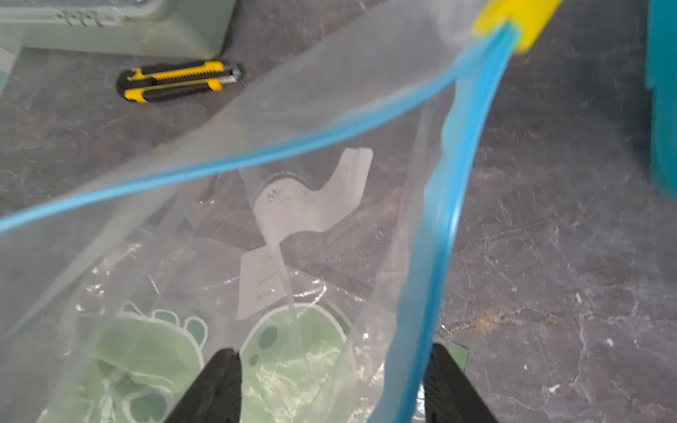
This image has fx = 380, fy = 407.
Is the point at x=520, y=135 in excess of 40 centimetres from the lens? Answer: No.
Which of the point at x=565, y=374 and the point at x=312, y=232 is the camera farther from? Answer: The point at x=312, y=232.
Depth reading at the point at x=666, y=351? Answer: Somewhere near 26.5 centimetres.
